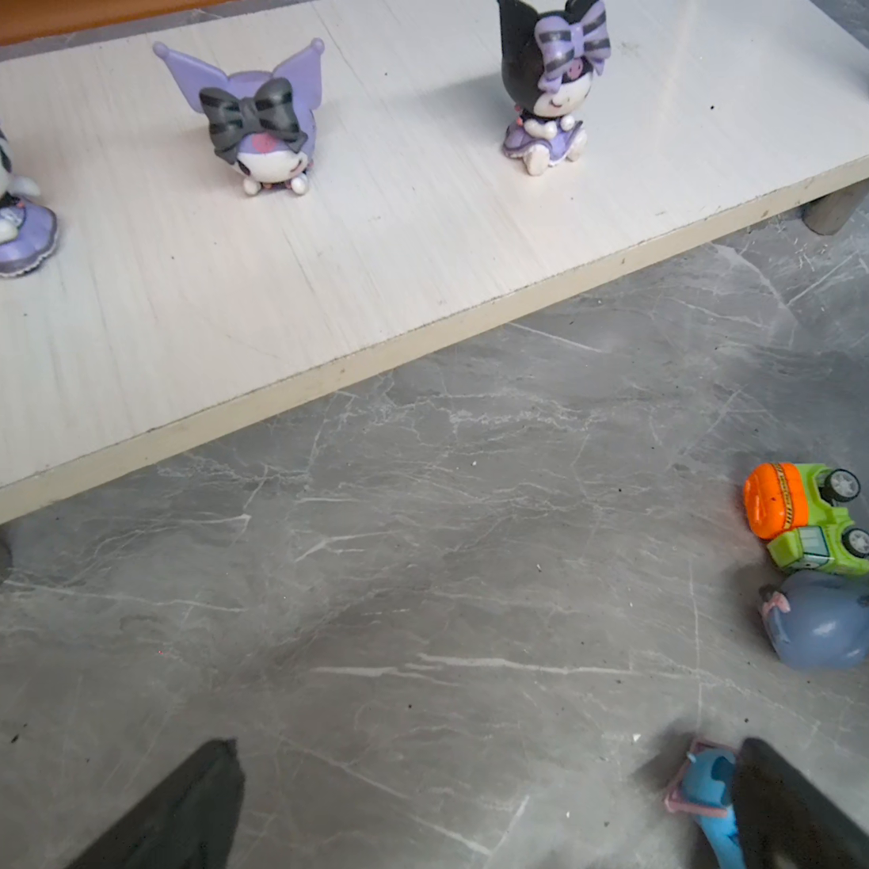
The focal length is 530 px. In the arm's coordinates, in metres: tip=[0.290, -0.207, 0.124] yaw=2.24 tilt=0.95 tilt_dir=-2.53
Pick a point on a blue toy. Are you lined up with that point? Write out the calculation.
Blue toy: pixel (698, 794)
Spot straight below the gripper: (456, 769)
Gap right in the picture ≈ 0.079 m
Gap up in the picture ≈ -0.008 m
Picture right, in the arm's axes = (cos(yaw), sin(yaw)) = (cos(2.24), sin(2.24)) = (-0.620, 0.784)
Picture up, in the arm's axes = (-sin(yaw), cos(yaw)) = (-0.784, -0.620)
Move = gap right * picture right + gap up * picture up = 0.079 * (-0.620, 0.784) + (-0.008) * (-0.784, -0.620) = (-0.043, 0.067) m
Goal = tip + move = (0.290, -0.207) + (-0.043, 0.067) = (0.247, -0.140) m
Distance to move = sqrt((-0.043)^2 + 0.067^2) = 0.080 m
Lined up (within 0.02 m)? 0.080 >= 0.02, so no
